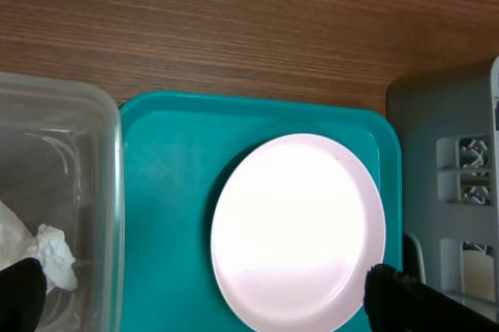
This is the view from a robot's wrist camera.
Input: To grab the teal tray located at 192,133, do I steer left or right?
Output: Left
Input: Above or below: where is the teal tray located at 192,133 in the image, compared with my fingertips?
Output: Above
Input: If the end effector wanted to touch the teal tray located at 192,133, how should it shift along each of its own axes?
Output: 0.012 m to the left, 0.038 m down, 0.206 m forward
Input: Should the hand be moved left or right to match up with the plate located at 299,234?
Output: Right
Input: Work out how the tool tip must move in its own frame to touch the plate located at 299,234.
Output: 0.090 m to the right, 0.137 m down, 0.189 m forward
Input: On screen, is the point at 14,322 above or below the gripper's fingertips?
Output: Below
